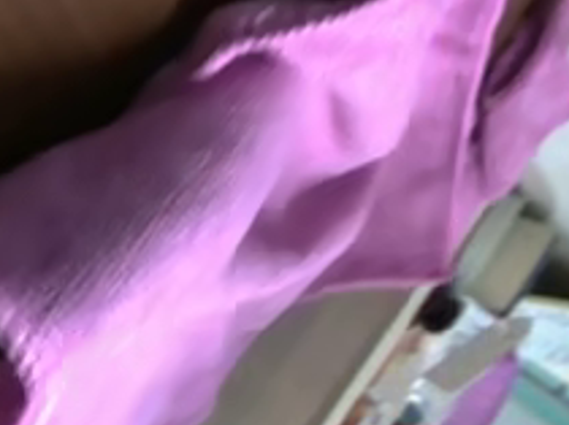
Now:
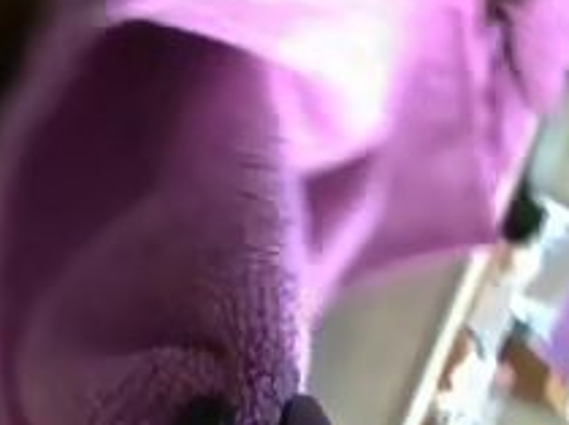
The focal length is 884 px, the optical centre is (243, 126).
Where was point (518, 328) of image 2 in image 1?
[411, 414]
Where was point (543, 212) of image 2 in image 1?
[460, 305]
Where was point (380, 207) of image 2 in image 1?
[359, 229]
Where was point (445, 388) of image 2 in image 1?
out of view
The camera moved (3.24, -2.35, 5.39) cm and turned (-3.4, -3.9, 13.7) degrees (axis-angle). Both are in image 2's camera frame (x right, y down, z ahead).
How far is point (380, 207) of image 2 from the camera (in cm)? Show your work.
Match in image 1: (359, 229)
Lens distortion: small
With the camera's turn undone = (359, 229) rotated by (3.4, 3.9, -13.7) degrees = (435, 140)
Disparity in y = 140 - 207 = -67 px
Pixels from centre = 140 - 126 = 14 px
Depth = (focal length * move down - pixels from centre * move ahead) / disparity = (884 * (-2.35) - 14 * 5.39) / (-67) = (-2077.4 - 75.46) / (-67) = -2152.86 / (-67) = 32.1 cm
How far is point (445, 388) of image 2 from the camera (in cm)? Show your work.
Match in image 1: out of view, so can't triangulate
Depth by eye ≈ 119.5 cm
